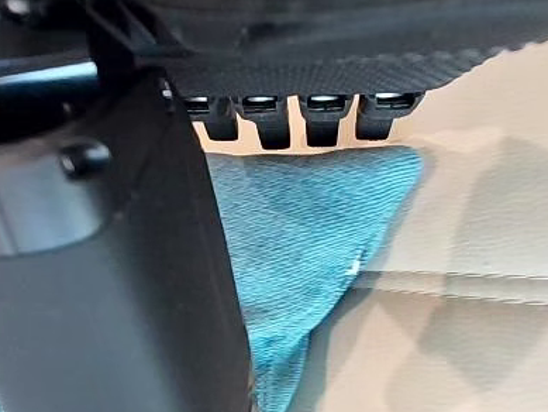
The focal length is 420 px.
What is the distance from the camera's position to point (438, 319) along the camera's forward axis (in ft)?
0.516

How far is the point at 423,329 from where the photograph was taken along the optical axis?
0.523 ft

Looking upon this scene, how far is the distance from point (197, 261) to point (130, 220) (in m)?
0.016

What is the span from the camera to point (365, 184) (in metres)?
0.145

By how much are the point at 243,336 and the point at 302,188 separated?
69 millimetres

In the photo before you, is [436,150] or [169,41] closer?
[169,41]

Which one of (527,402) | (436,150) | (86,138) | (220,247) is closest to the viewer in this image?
(86,138)

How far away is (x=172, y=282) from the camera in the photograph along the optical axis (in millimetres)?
61

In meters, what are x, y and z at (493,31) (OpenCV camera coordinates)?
(0.027, -0.022, 0.053)

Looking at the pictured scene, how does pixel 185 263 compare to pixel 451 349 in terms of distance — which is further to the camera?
pixel 451 349

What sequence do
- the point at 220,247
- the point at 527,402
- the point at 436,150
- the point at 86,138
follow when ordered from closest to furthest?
the point at 86,138 < the point at 220,247 < the point at 527,402 < the point at 436,150

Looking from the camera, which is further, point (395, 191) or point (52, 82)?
point (395, 191)

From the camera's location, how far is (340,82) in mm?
76

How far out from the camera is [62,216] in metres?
0.049

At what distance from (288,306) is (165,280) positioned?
0.086m

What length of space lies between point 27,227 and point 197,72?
0.121 feet

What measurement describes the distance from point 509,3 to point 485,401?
5.31 inches

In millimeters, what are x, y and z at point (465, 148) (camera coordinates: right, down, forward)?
(76, -22, 168)

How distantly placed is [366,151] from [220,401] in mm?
102

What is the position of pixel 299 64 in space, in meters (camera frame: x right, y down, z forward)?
(0.004, -0.021, 0.062)

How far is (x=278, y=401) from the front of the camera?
14.5cm

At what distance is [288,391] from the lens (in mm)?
148

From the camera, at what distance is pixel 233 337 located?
3.09 inches
